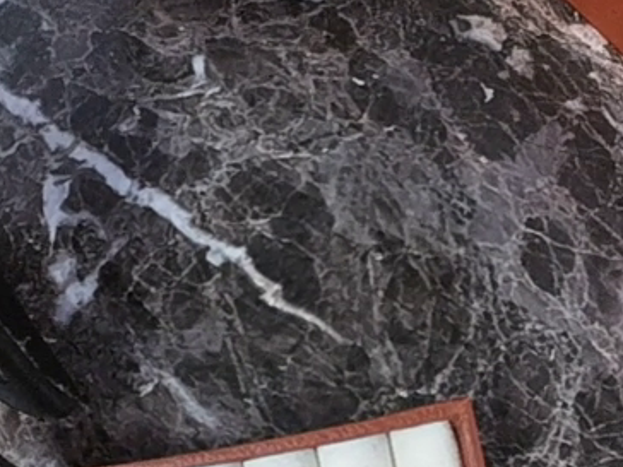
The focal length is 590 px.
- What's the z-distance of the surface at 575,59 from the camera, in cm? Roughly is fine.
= 16
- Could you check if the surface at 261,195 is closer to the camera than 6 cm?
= nope
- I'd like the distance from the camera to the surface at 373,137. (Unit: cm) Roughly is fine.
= 15
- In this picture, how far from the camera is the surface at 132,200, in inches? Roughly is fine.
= 6
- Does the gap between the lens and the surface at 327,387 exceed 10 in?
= nope
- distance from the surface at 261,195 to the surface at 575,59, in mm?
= 100
